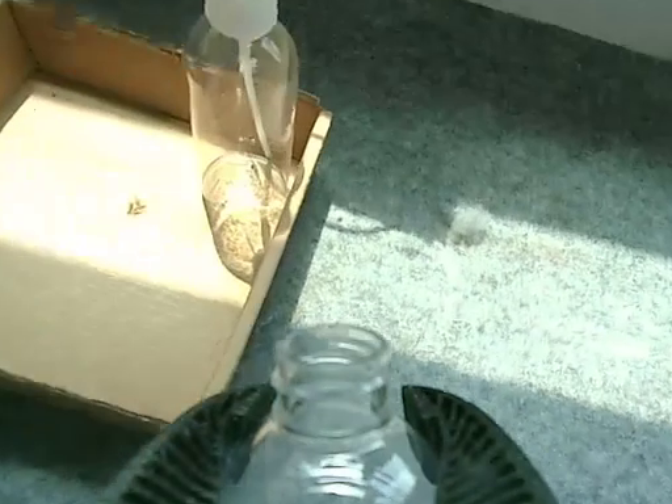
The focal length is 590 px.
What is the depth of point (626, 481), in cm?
25.8
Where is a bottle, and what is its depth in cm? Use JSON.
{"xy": [242, 70], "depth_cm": 20.3}
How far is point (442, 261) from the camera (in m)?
0.289
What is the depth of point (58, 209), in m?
0.257
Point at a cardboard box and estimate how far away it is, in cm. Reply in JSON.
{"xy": [79, 295], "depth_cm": 24.3}
